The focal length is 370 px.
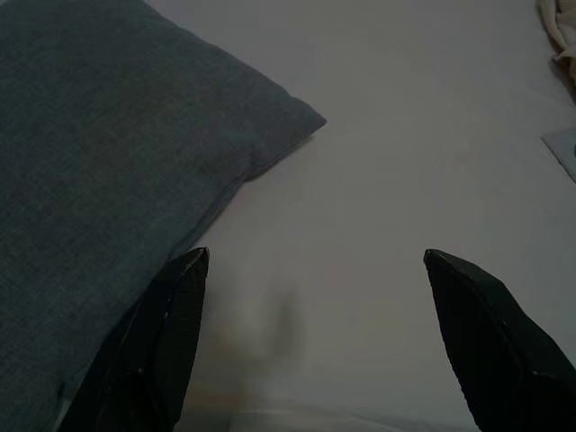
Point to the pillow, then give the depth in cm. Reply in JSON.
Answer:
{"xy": [109, 162], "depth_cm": 23.8}

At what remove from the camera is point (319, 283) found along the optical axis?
31.7cm

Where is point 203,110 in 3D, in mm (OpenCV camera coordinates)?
(-64, -76, 277)

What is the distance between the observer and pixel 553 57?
55.9cm

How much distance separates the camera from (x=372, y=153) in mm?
399

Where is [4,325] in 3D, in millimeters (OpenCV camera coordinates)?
(-155, 63, 198)

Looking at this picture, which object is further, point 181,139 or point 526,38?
point 526,38

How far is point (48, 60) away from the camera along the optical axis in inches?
9.53

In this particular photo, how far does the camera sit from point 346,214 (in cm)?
35.5

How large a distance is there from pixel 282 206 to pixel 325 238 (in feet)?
0.166

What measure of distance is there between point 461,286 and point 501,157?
16.34 inches

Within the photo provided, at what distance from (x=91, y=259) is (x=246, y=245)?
13.1cm

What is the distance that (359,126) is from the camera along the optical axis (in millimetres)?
416

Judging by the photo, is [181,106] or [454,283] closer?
[454,283]

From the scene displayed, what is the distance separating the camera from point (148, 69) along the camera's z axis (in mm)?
269

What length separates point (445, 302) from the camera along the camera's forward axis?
0.323 ft

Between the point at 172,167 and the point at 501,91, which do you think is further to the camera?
the point at 501,91

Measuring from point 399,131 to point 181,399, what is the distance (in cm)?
39.7
